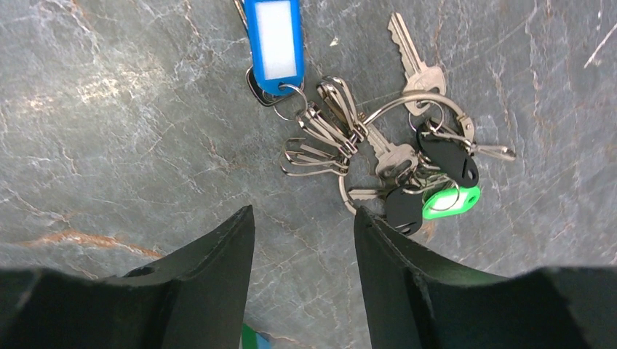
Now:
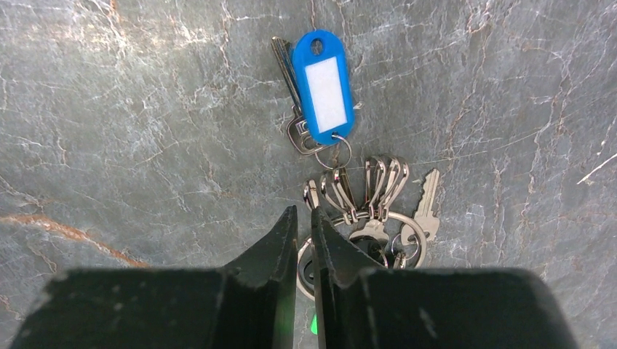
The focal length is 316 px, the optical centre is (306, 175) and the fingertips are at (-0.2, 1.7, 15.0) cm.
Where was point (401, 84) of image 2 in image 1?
[372, 7]
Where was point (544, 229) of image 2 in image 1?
[563, 125]
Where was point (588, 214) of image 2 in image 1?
[605, 98]
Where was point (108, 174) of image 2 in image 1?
[118, 174]
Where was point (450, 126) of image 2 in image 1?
[433, 38]
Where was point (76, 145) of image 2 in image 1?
[80, 151]
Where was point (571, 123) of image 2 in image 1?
[559, 2]
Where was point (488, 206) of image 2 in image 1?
[497, 114]
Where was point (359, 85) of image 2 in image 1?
[329, 19]
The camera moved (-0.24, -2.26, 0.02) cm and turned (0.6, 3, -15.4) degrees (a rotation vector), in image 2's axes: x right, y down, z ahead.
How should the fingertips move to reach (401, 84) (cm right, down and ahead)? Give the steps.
In image 1: (372, 7)
Lens distortion: small
Corrected for the turn = (372, 7) rotated by (-0.6, -3, 15.4) degrees = (396, 34)
Disparity in y = 34 - 84 = -50 px
Pixels from centre = 34 - 175 = -141 px
Depth = (focal length × move down - pixels from centre × move ahead) / disparity = (316 × (-2.26) - (-141) × 0.02) / (-50) = (-714.16 - (-2.82)) / (-50) = -711.34 / (-50) = 14.2 cm
Right of the camera = (x - centre x) × depth / focal length = (401 - 306) × 14.2 / 316 = 4.3 cm
Down from the camera = (y - centre y) × depth / focal length = (84 - 175) × 14.2 / 316 = -4.1 cm
From the fingertips = (right, down, depth) - fingertips = (4.3, -4.1, 14.2) - (-0.2, 1.7, 15.0) = (4.5, -5.8, -0.8) cm
Is that point where the fingertips would close? no
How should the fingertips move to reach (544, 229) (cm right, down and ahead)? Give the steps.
In image 1: (563, 125)
Lens distortion: small
Corrected for the turn = (563, 125) rotated by (-0.6, -3, 15.4) degrees = (540, 195)
Disparity in y = 195 - 229 = -34 px
Pixels from centre = 195 - 175 = 20 px
Depth = (focal length × move down - pixels from centre × move ahead) / disparity = (316 × (-2.26) - 20 × 0.02) / (-34) = (-714.16 - 0.4) / (-34) = -714.56 / (-34) = 21.0 cm
Right of the camera ≈ 16.0 cm
Down from the camera ≈ 3.6 cm
From the fingertips = (right, down, depth) - fingertips = (16.0, 3.6, 21.0) - (-0.2, 1.7, 15.0) = (16.2, 1.9, 6.0) cm
Is that point where the fingertips would close? no
